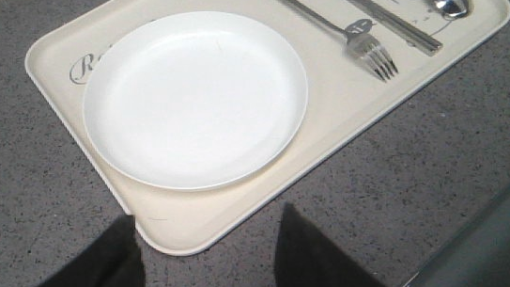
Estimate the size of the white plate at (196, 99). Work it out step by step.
Actual size: about 18.2 cm
Edge pixels: (84, 100), (306, 100)
Apparent size = 306 - 84 = 222 px
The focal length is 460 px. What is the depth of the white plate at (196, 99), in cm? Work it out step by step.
Distance from the camera = focal length * actual size / apparent size = 460 * 18.2 / 222 = 37.7 cm
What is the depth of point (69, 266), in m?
0.09
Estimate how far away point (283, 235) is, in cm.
12.2
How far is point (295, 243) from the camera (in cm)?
10.9
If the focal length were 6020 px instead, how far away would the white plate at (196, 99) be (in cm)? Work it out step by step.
Distance from the camera = focal length * actual size / apparent size = 6020 * 18.2 / 222 = 493.5 cm
